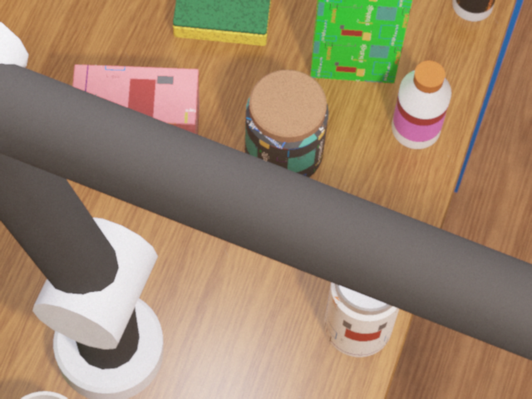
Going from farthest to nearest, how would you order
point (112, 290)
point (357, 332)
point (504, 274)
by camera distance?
point (357, 332)
point (112, 290)
point (504, 274)

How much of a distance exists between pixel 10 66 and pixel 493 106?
1.707 metres

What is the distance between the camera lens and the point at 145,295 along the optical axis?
139.8 cm

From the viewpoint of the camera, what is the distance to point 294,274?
4.632ft

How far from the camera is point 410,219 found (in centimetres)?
94.7

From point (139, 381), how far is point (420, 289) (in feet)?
1.537

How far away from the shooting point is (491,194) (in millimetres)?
2481

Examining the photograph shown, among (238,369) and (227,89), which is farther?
(227,89)

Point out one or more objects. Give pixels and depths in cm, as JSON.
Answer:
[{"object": "bottle", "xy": [421, 105], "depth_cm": 140.4}]

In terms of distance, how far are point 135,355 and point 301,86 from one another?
0.306 m

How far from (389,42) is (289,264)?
0.536 meters

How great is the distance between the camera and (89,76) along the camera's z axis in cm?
141.4

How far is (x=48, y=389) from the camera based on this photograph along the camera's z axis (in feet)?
4.440

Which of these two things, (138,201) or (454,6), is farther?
(454,6)

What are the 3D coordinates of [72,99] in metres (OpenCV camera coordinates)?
(-0.129, -0.067, 0.946)

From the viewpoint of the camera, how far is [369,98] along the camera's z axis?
1.502m

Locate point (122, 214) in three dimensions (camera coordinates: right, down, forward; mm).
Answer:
(-146, 15, 1435)

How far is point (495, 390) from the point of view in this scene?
2.326 meters
